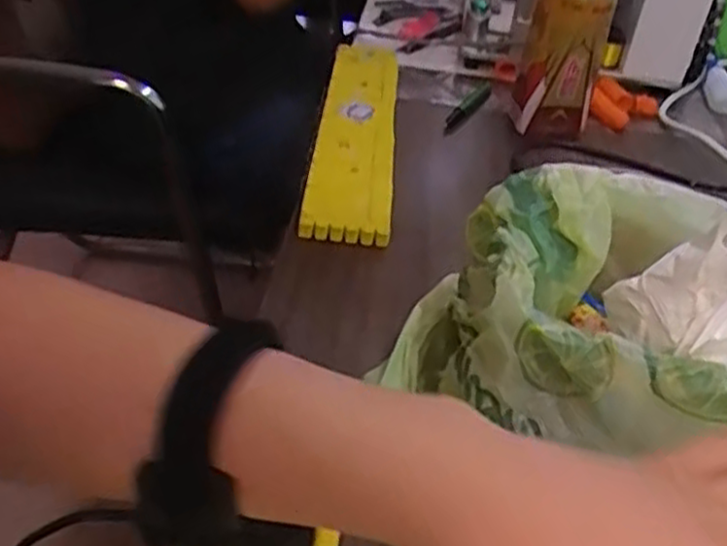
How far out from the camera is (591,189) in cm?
41.4

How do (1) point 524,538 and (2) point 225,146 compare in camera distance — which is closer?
(1) point 524,538

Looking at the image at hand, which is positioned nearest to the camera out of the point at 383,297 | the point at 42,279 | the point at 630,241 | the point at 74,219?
the point at 42,279

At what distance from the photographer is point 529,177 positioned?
43.1cm

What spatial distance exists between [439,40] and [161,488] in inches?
28.64

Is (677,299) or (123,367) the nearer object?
(123,367)

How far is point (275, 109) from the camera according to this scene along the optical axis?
98.6 centimetres

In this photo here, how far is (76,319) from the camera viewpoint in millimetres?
300

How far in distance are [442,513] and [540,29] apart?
0.531 meters

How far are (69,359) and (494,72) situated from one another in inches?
25.62

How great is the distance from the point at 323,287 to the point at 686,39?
1.702ft

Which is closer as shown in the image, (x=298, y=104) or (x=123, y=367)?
(x=123, y=367)

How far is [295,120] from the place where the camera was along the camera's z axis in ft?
3.421

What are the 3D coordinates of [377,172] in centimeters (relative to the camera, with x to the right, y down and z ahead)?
(1.1, -8.2, 62.4)

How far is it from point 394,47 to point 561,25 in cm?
24.4

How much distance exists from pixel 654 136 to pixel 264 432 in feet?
2.111

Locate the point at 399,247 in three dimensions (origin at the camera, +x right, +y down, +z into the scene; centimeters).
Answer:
(2.7, -1.9, 57.5)

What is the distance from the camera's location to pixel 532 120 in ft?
2.356

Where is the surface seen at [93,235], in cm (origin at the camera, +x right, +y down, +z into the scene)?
(-35.6, -4.9, 101.0)

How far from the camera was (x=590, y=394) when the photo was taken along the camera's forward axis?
34.8cm

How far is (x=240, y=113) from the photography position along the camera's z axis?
3.098ft

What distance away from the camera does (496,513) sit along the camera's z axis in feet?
0.831

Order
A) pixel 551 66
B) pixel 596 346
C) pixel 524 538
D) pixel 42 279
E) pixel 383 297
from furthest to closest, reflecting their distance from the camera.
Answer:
pixel 551 66, pixel 383 297, pixel 596 346, pixel 42 279, pixel 524 538
